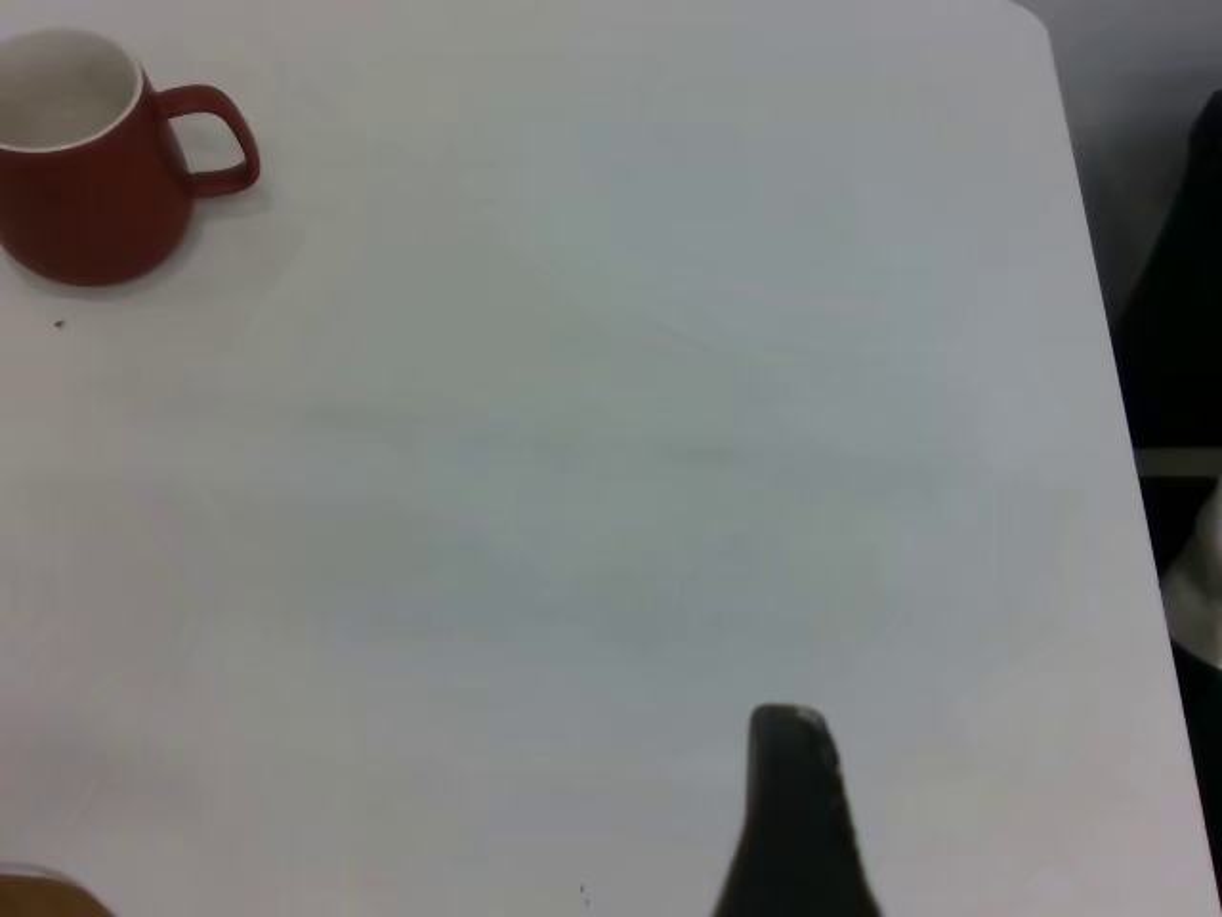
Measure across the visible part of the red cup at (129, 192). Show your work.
True size ≈ 9.9 cm
Endpoints: (129, 56), (129, 277)
Apparent size = 277 - 56 = 221 px
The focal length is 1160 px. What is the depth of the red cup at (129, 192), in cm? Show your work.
Depth = focal length · true size / apparent size = 1160 · 9.9 / 221 = 52.0 cm
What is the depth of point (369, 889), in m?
0.432
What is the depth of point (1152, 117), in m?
0.871
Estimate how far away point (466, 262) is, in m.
0.582
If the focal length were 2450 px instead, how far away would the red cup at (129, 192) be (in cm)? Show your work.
Depth = focal length · true size / apparent size = 2450 · 9.9 / 221 = 109.8 cm
